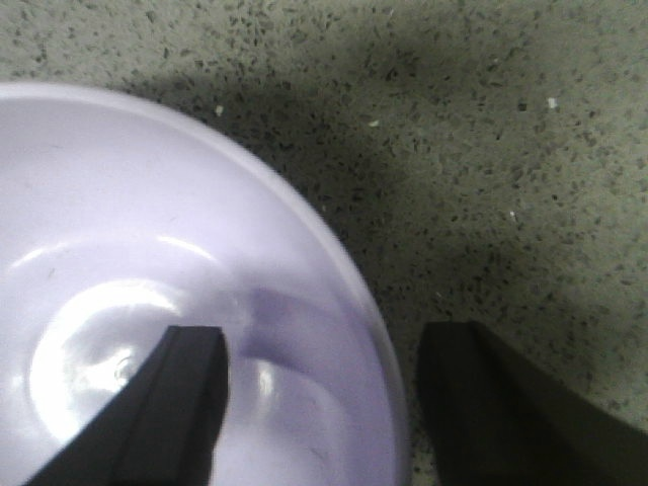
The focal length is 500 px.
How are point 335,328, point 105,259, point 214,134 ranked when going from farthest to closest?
point 105,259 → point 335,328 → point 214,134

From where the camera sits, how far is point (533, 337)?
15.5 centimetres

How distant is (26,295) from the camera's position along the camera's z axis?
14.2 cm

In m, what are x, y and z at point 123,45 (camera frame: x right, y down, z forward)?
(-0.060, -0.054, 0.151)

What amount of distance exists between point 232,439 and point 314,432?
27mm

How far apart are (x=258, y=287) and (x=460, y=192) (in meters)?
0.068

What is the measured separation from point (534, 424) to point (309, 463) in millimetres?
80

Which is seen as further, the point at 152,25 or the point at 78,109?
the point at 152,25

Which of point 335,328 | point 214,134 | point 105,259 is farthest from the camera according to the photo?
point 105,259

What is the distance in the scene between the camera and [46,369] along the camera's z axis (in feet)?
0.482

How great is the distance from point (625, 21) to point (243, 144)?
4.85 inches

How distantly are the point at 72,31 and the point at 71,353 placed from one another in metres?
0.095

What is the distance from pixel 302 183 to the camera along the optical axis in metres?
0.152

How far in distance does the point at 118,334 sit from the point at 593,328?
14.3 centimetres

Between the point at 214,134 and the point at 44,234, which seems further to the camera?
the point at 44,234

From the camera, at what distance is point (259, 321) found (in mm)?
141

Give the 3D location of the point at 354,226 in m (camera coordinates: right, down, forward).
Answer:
(0.009, 0.000, 0.153)

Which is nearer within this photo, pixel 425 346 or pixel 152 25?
pixel 425 346

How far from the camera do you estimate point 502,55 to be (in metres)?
0.155

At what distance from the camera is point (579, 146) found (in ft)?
0.511

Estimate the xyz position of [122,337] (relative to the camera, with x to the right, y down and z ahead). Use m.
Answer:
(-0.059, 0.033, 0.147)

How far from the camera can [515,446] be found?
0.072 m

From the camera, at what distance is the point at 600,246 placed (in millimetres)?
156
